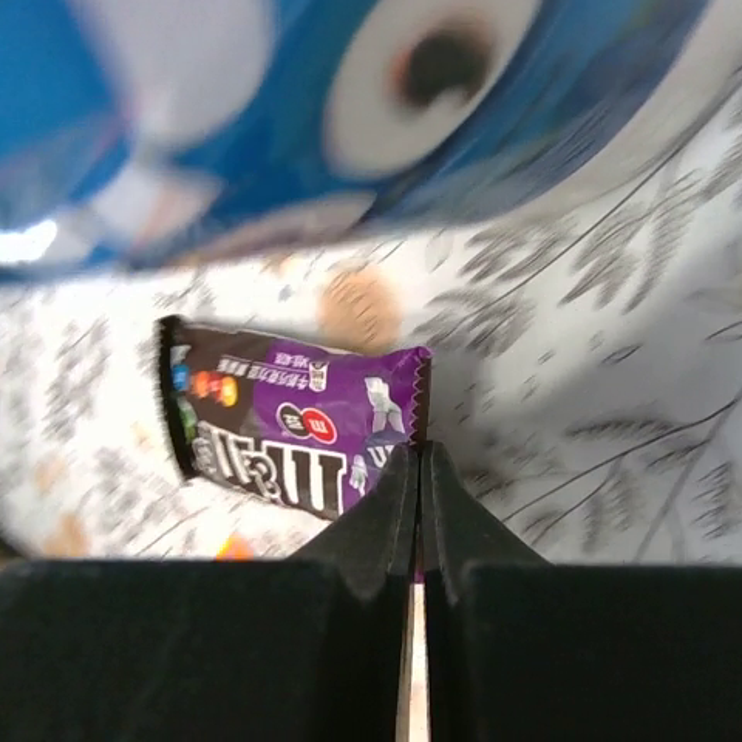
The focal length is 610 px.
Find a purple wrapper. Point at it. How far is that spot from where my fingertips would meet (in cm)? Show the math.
Where the fingertips would meet: pixel (421, 456), depth ≈ 14.9 cm
Purple wrapper: pixel (294, 424), depth ≈ 17.2 cm
Ahead = object depth - fingertip depth = 17.2 - 14.9 = 2.3 cm
Right of the fingertips ≈ -3.6 cm
Down from the fingertips ≈ -0.6 cm
Distance = sqrt(ahead^2 + right^2 + down^2) = sqrt(2.3^2 + (-3.6)^2 + (-0.6)^2) = 4.3 cm
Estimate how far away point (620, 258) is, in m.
0.126
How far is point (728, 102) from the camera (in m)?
0.108
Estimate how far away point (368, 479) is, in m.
0.162
